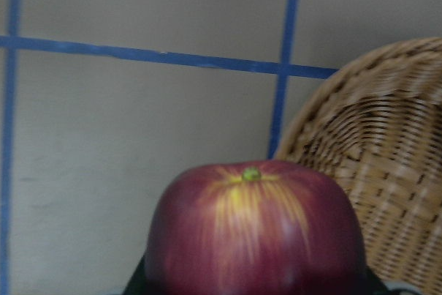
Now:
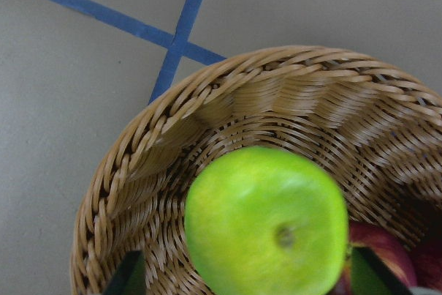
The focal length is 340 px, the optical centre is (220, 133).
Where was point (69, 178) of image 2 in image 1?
hidden
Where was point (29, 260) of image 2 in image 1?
hidden
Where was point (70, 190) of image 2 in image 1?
hidden
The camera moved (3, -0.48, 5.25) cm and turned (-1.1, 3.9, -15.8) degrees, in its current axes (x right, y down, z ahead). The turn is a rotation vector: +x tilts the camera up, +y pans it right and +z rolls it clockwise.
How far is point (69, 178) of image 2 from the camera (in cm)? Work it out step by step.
Same point in image 1: hidden, so can't triangulate
Depth by eye ≈ 24.0 cm
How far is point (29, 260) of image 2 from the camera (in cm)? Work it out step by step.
Same point in image 1: hidden, so can't triangulate
Depth by eye ≈ 24.9 cm
